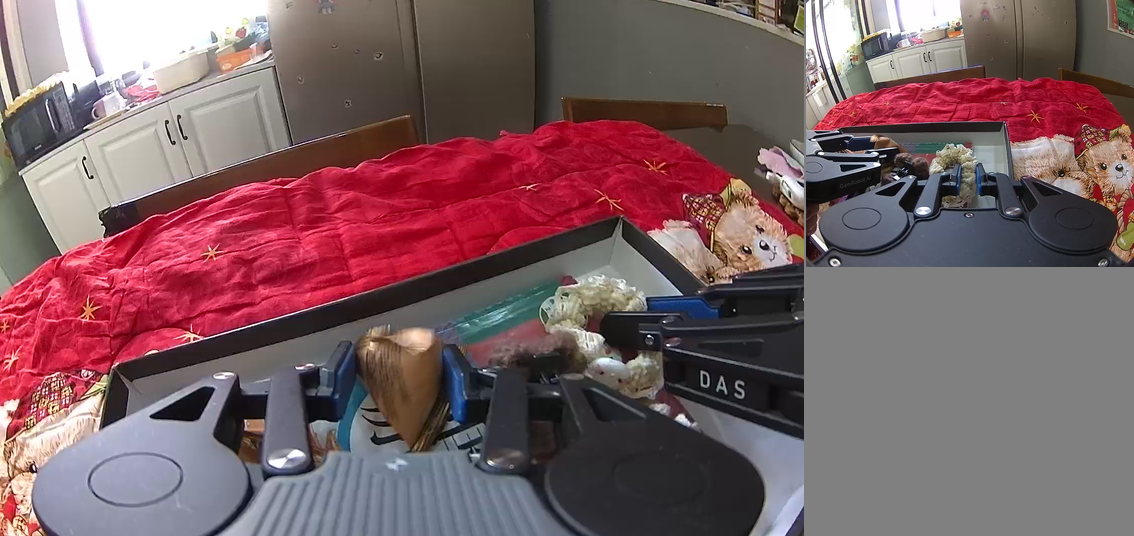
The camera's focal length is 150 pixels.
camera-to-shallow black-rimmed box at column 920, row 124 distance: 21cm
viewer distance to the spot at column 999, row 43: 100cm
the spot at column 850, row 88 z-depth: 152cm
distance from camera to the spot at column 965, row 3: 83cm
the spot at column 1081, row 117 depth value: 23cm
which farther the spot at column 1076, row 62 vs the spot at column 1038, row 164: The spot at column 1076, row 62
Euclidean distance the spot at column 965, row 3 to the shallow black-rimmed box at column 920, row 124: 109cm
